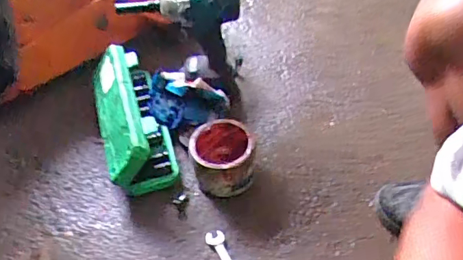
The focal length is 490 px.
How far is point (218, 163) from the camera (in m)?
0.74
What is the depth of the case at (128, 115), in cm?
83.9
